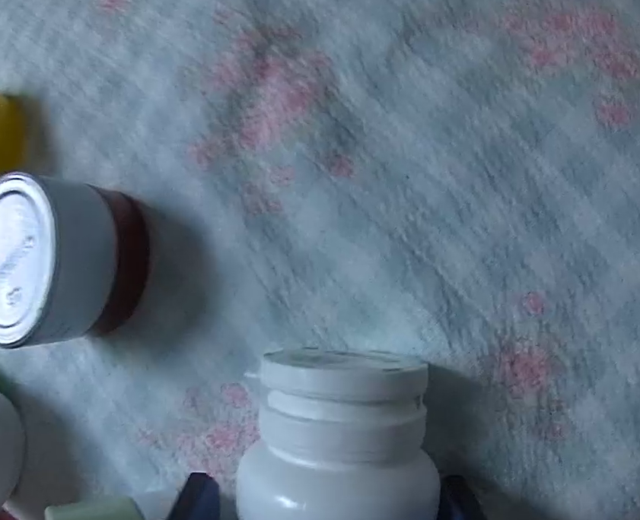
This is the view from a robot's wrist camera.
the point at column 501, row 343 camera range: 10.7 centimeters
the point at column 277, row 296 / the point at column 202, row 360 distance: 3.0 centimeters
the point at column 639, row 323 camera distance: 9.8 centimeters
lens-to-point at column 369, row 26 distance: 12.5 centimeters
